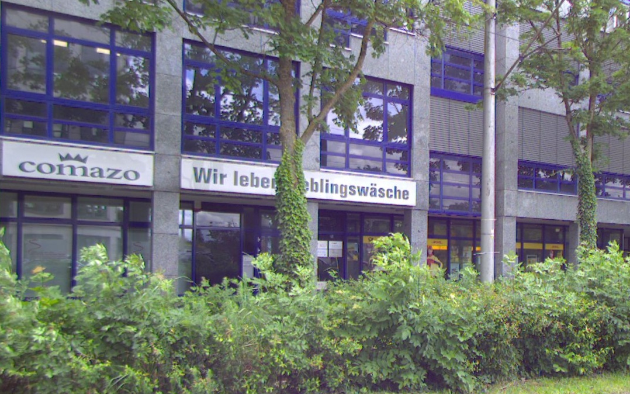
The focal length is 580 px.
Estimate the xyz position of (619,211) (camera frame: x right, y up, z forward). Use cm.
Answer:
(1210, -51, 2167)

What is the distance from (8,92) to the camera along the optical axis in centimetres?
1369

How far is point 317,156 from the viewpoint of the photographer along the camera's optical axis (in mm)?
16646

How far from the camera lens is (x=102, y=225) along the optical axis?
667 inches

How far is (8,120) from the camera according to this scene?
13.7 m

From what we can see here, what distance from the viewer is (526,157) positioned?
782 inches

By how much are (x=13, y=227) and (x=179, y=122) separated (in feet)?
16.6

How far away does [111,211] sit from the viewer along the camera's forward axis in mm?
17021

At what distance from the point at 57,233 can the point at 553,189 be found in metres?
16.1

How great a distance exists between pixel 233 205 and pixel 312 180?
317 centimetres

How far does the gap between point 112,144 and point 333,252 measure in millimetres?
7896

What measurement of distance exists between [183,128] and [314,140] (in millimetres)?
3486

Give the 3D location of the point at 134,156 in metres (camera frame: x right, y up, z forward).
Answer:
(-4.18, 0.87, 14.28)

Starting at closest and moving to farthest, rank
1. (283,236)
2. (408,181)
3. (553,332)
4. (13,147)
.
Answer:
(553,332) → (283,236) → (13,147) → (408,181)

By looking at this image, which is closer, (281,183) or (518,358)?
(518,358)

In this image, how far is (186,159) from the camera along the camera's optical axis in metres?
14.8

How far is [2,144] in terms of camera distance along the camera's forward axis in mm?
13266

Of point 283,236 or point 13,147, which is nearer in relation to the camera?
point 283,236

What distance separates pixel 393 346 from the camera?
595cm

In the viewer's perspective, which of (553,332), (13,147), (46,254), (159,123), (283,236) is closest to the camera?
(553,332)

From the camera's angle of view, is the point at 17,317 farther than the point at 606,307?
No

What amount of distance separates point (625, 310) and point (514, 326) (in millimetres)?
1991

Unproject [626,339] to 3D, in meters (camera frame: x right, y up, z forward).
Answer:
(4.09, -1.78, 7.02)
